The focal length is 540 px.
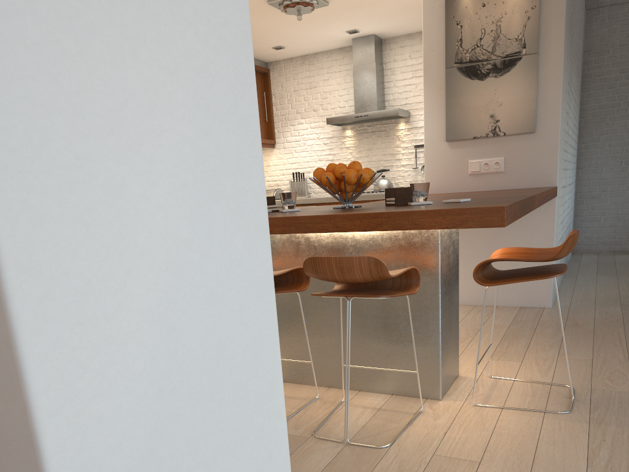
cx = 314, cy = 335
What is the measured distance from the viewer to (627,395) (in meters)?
2.48

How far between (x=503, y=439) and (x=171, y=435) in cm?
177

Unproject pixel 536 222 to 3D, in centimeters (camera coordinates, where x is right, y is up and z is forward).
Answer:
(169, 86, 409)

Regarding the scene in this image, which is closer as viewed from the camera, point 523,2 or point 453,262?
point 453,262

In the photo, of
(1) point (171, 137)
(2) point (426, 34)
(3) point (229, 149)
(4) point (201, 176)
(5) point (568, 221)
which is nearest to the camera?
(1) point (171, 137)

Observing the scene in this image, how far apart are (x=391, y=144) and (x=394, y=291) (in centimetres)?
551

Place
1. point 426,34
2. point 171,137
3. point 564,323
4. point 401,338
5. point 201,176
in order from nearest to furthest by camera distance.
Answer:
1. point 171,137
2. point 201,176
3. point 401,338
4. point 564,323
5. point 426,34

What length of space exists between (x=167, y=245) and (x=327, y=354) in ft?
7.12

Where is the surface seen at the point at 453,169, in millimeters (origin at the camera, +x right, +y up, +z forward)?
(1108, 1320, 4263)

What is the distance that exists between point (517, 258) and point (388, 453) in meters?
1.06

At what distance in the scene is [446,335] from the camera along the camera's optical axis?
102 inches

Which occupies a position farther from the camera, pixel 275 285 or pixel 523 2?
pixel 523 2

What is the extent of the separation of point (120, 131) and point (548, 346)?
316 cm

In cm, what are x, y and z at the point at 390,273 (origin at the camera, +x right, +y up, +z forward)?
(31, 26, 218)

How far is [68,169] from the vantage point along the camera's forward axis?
0.52 meters

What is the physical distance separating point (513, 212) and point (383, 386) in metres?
1.07

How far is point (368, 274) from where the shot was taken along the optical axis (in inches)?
79.5

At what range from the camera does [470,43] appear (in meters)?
3.95

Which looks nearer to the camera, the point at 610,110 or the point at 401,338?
the point at 401,338

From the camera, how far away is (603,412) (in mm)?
2328

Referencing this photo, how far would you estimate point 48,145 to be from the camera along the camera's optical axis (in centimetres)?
50

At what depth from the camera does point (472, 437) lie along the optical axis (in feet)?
7.16

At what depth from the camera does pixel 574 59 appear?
483 centimetres
